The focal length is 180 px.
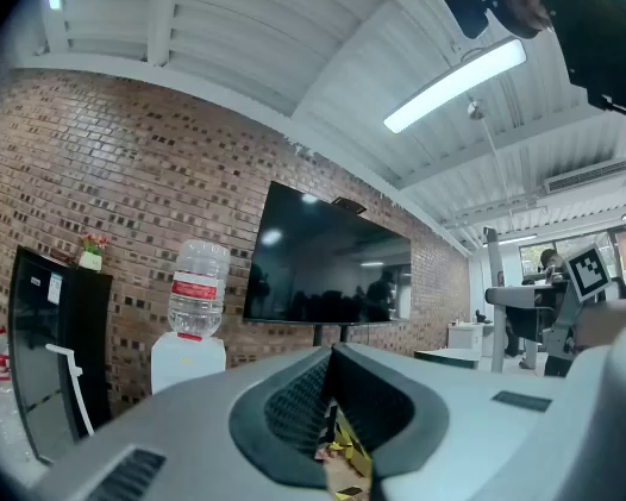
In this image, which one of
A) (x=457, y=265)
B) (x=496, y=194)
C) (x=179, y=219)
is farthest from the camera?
(x=457, y=265)

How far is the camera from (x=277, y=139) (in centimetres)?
147.0

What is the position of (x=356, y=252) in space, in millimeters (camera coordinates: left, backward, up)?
(-283, -1148, -15)

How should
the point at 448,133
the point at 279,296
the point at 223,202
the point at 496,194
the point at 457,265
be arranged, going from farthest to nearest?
the point at 457,265 > the point at 496,194 > the point at 448,133 > the point at 223,202 > the point at 279,296

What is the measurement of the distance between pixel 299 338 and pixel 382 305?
0.671 meters

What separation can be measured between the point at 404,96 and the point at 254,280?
2.056 m

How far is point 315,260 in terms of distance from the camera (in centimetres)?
99.6

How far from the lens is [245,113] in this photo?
133.7 cm

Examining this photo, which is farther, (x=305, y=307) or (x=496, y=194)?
(x=496, y=194)

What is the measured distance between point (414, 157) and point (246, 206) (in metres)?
2.189

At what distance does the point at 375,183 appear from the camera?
210.9cm

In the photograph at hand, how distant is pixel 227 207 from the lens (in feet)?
3.879

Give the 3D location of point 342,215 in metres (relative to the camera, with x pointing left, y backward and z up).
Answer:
(-0.186, -1.138, 0.225)

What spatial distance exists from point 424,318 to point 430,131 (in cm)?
252.9

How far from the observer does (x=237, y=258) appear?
1.168 meters

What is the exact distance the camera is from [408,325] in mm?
2032

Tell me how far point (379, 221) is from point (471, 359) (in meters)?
1.810

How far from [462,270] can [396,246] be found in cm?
388.6

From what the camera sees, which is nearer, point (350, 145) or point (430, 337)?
point (350, 145)

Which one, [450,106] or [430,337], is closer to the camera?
[450,106]

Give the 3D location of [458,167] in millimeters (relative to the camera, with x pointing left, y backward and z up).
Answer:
(-1821, -1734, 1087)

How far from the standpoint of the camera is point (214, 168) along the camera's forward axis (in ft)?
3.817

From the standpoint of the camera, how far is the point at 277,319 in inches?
33.14
